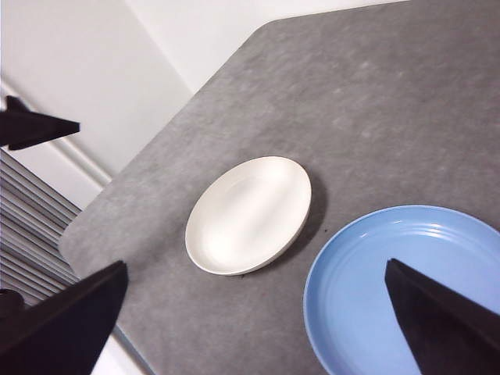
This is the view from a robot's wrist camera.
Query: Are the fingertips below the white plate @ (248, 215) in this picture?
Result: yes
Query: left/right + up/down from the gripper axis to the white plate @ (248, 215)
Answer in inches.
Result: left 0.4 inches, then down 6.0 inches
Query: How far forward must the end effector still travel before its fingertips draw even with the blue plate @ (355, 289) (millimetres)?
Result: 198 millimetres
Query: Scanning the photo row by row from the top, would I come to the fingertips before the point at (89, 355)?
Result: yes
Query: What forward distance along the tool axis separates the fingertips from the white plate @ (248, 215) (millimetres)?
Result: 356 millimetres
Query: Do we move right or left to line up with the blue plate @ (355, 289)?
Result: right
